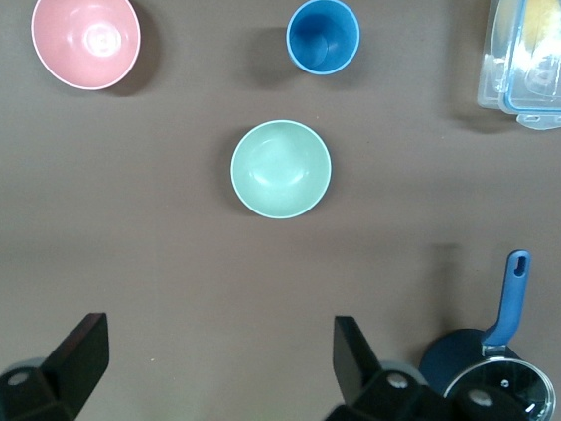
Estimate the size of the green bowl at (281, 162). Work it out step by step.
Actual span ≈ 13.7 cm
Edges: (230, 169), (331, 169)
Span in pixels = 331 - 230 = 101 px
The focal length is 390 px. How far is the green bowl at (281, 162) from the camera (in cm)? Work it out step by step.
Depth = focal length * actual span / span in pixels = 390 * 13.7 / 101 = 52.9 cm
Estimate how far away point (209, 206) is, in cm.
58.3
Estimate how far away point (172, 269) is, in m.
0.604
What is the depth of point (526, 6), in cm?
46.3
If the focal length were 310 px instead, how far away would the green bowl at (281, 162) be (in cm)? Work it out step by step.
Depth = focal length * actual span / span in pixels = 310 * 13.7 / 101 = 42.0 cm
